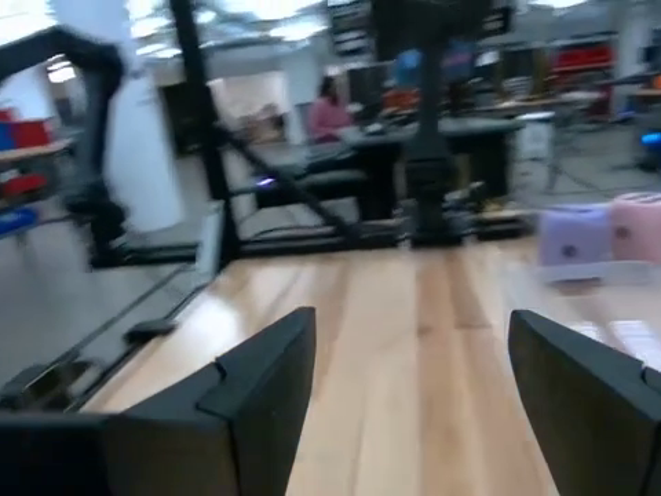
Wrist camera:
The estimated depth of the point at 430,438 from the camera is 33 centimetres.
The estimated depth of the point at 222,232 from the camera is 81 centimetres.
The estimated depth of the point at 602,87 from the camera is 461 centimetres.
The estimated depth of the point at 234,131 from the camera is 77 centimetres.
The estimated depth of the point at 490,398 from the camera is 37 centimetres.
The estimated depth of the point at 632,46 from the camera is 445 centimetres.
